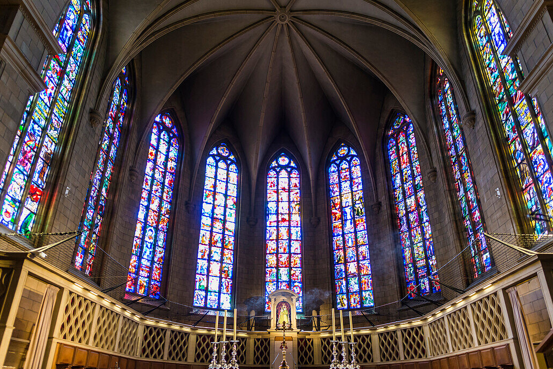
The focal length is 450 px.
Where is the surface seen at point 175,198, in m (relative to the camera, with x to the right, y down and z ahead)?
(-4.39, 0.61, 19.80)

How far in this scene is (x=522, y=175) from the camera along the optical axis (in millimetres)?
12084

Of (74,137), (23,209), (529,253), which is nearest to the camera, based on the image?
(529,253)

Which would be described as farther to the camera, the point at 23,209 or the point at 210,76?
the point at 210,76

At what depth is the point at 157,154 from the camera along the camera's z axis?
19606mm

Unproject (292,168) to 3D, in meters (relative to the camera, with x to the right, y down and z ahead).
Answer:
(0.85, -0.81, 23.30)

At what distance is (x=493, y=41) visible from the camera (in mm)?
13331

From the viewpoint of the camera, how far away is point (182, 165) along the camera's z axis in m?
20.8

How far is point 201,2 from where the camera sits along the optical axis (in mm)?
17477

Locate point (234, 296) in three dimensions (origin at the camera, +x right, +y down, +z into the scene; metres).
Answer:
(-1.80, 4.81, 19.52)

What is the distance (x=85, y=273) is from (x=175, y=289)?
4704 millimetres

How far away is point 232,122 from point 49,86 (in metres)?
12.0

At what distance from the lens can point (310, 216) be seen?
21.7m

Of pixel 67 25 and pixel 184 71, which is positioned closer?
pixel 67 25

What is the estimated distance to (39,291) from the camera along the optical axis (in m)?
10.5

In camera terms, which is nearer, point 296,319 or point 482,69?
point 482,69

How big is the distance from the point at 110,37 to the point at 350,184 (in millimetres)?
12375

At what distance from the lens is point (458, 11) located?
15559mm

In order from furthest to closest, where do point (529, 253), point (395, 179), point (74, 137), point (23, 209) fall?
point (395, 179) → point (74, 137) → point (23, 209) → point (529, 253)

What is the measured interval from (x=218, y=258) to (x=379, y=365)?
313 inches

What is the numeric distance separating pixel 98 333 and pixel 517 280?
36.9ft

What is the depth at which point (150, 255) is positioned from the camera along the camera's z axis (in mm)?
17937

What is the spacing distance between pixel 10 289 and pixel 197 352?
900 cm
